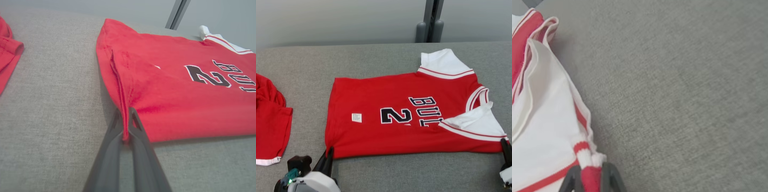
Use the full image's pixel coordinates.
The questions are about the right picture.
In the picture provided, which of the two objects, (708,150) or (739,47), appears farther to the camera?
(739,47)

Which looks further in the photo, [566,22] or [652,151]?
[566,22]

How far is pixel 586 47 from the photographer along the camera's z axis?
0.628 feet

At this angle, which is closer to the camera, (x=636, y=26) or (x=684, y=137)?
(x=684, y=137)

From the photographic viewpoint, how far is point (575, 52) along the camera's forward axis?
194mm

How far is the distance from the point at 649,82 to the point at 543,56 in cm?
6.9

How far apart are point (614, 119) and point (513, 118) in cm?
6.2

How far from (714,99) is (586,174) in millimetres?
63

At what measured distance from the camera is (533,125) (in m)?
0.143

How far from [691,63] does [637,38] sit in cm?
4.4

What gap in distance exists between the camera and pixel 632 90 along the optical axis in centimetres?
14.4

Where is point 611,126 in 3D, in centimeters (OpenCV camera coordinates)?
(-1.4, 1.5, 13.4)

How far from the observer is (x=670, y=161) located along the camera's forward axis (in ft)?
0.365

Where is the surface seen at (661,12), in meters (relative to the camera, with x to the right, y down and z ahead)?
(0.012, -0.051, 0.176)

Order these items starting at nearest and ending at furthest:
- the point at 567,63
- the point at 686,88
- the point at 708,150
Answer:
the point at 708,150 < the point at 686,88 < the point at 567,63

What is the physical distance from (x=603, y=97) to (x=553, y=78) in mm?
36

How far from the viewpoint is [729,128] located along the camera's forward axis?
0.111m

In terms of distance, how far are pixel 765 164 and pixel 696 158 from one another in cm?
2.3

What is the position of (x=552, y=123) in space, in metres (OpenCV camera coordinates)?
(-0.046, 0.014, 0.137)

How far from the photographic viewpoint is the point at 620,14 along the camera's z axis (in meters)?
0.197

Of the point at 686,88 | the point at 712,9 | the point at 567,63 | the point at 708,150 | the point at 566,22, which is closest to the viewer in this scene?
the point at 708,150

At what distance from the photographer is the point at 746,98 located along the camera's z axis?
115mm

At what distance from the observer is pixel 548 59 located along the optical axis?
0.165 m
